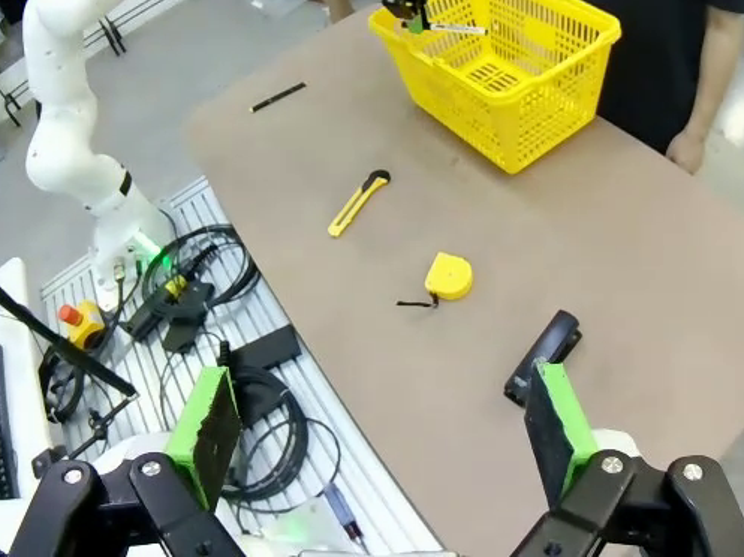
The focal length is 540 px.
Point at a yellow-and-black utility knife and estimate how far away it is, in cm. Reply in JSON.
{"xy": [358, 202], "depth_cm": 86.0}
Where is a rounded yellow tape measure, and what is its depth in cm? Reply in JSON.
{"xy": [449, 276], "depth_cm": 70.9}
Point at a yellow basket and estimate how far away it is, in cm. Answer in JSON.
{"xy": [556, 93], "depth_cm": 71.7}
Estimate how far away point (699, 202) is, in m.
0.69
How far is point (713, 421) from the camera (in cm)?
50.6
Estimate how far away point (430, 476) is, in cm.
56.8
